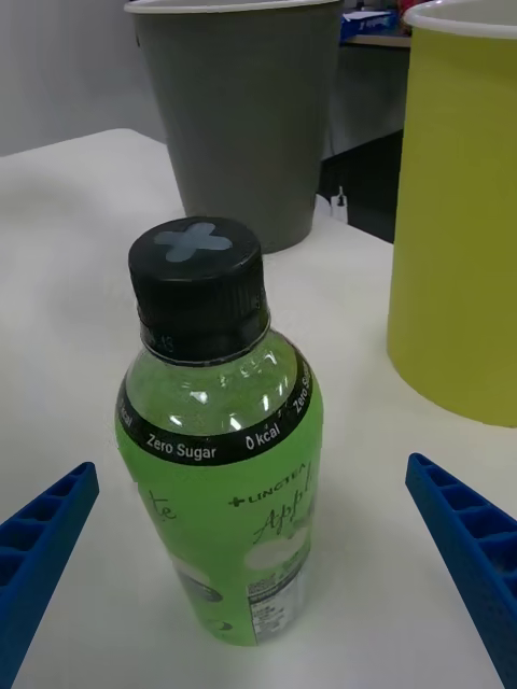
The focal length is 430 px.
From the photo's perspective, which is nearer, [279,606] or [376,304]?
[279,606]

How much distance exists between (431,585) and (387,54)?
3.099 metres

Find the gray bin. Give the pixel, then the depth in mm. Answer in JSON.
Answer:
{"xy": [242, 118], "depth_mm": 377}

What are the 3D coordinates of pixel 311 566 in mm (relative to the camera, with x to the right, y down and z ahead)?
(33, 124, 237)

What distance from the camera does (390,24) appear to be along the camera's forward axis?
1878 mm

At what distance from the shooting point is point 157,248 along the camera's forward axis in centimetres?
9.4

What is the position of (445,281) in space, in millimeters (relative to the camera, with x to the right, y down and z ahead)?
(115, -40, 254)

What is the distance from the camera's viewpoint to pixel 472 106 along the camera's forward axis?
0.188 m

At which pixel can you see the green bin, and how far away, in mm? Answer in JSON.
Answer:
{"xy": [458, 215], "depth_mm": 223}

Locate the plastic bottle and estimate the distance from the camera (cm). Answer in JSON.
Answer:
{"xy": [215, 431], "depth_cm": 10.3}

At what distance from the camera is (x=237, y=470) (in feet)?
0.344

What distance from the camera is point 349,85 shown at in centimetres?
247.1

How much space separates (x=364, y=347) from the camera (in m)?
0.368

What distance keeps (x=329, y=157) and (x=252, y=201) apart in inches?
100.54

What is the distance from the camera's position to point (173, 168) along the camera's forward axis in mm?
467

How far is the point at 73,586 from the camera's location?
0.233 m

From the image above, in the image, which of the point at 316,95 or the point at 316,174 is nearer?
the point at 316,95

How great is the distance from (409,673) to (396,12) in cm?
253.1

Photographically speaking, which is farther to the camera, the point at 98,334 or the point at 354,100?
the point at 354,100

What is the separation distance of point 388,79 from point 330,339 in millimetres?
2977
